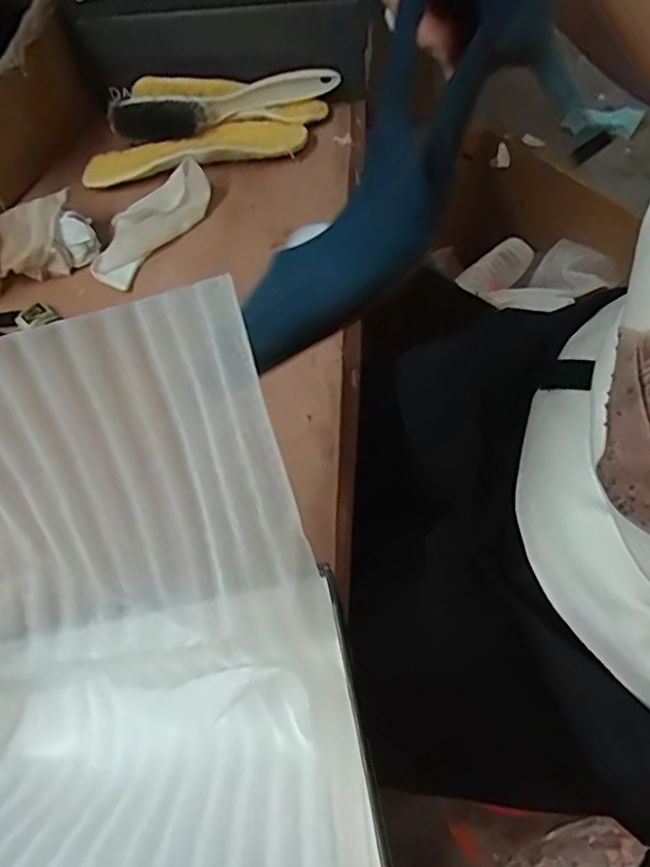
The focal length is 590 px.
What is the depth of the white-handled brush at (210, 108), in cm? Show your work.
Edge pixels: (108, 105), (335, 89)
Real size across the line of sight ≈ 22.7 cm
Size in pixels = √((335 - 108)² + (105 - 89)²) = 228 px
Depth = focal length · real size / size in pixels = 590 · 22.7 / 228 = 58.7 cm
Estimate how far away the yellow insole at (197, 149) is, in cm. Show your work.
Edge pixels: (85, 170), (308, 131)
Real size across the line of sight ≈ 21.9 cm
Size in pixels = √((308 - 85)² + (170 - 131)²) = 226 px
Depth = focal length · real size / size in pixels = 590 · 21.9 / 226 = 57.2 cm
